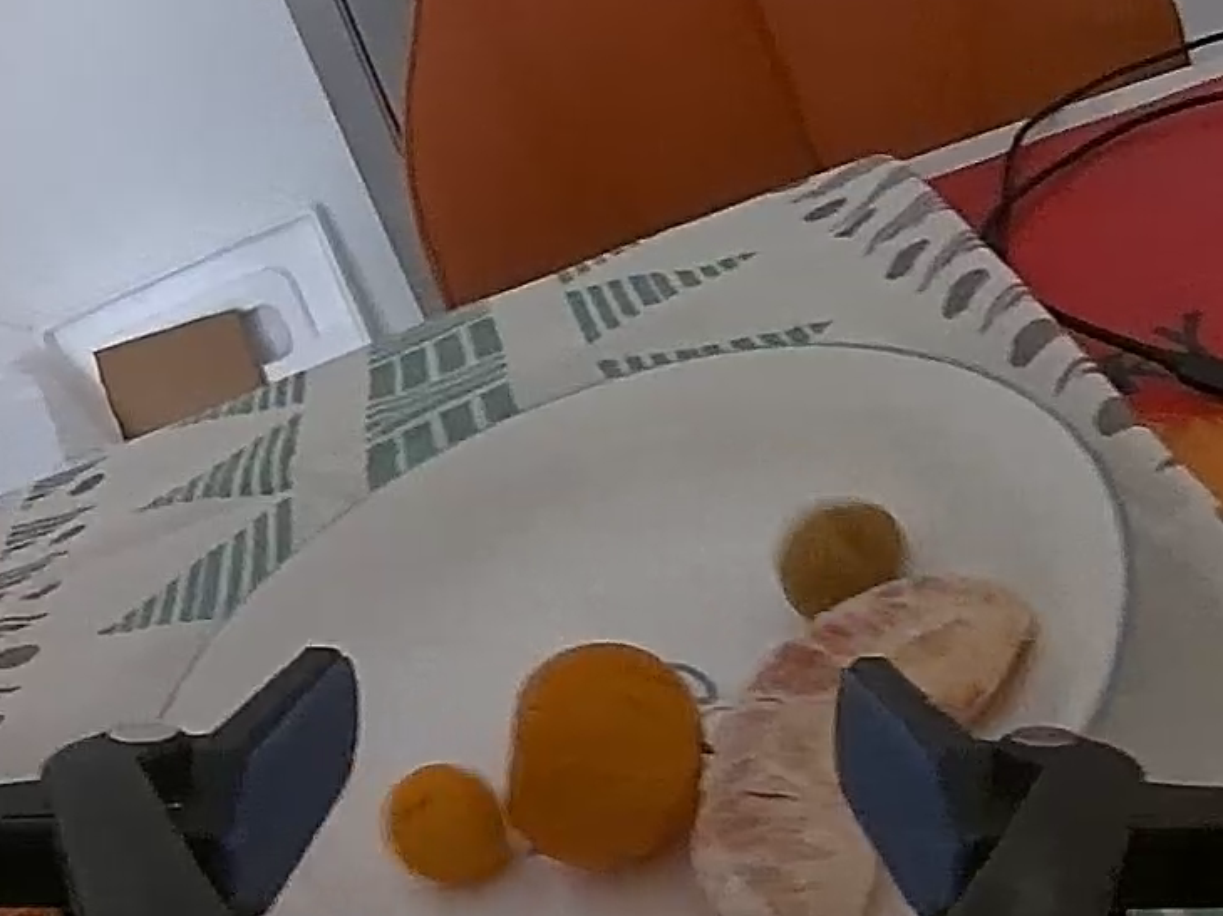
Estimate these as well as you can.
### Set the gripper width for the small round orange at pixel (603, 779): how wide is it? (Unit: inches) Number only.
1.4

